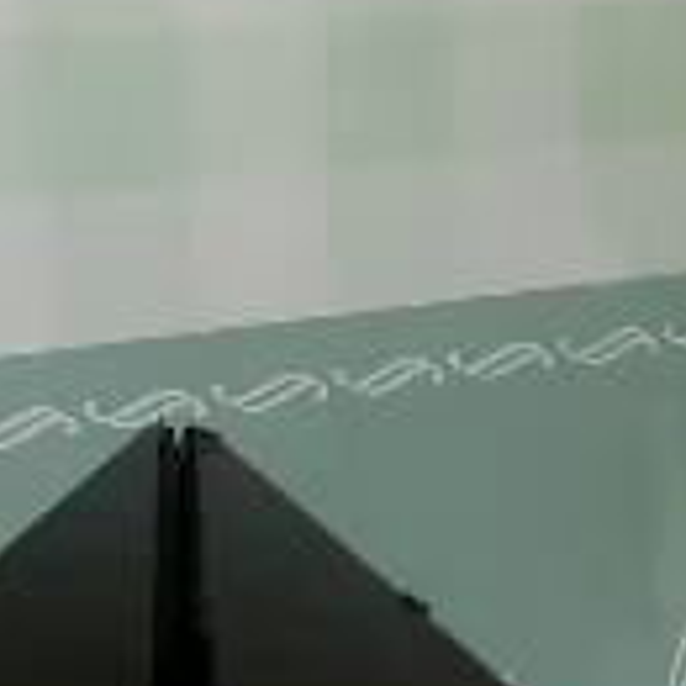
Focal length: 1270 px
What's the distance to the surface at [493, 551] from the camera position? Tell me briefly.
That's 36.9 cm.
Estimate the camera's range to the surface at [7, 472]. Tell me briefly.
31.5 cm.
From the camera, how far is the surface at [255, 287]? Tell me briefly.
I'd estimate 33.2 cm.
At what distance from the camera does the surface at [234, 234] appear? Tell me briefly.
Looks like 32.7 cm.
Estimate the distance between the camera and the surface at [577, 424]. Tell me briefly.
Depth: 37.3 cm.
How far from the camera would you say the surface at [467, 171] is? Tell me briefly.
Roughly 34.9 cm.
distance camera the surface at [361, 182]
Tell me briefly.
The camera is 33.8 cm from the surface at [361, 182].
